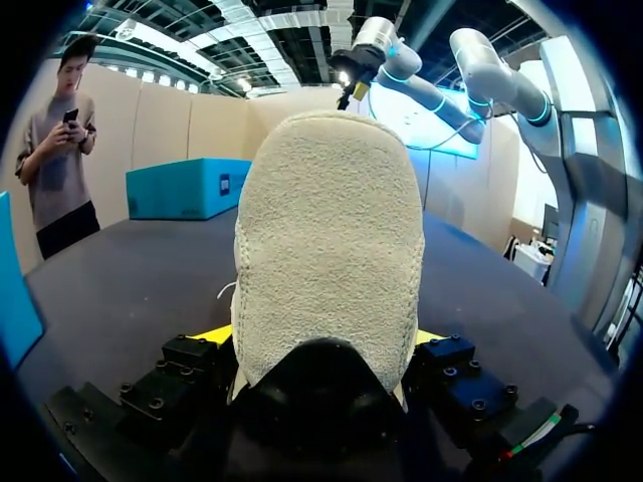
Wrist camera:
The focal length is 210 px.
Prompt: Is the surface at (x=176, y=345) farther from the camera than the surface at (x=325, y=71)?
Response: No.

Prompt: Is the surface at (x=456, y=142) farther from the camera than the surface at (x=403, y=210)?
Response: Yes.

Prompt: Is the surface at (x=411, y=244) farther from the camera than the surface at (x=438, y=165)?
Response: No.

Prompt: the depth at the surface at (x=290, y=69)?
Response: 3.60 m.

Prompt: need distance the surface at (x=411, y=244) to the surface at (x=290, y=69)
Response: 5.41 m.

